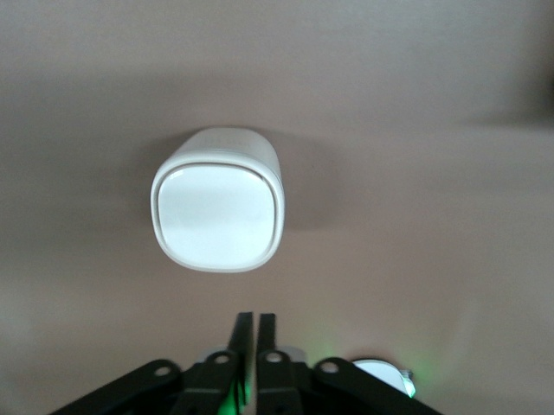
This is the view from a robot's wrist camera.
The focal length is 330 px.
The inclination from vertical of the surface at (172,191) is 84 degrees.
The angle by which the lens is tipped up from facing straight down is 27 degrees.
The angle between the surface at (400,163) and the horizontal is 0 degrees.
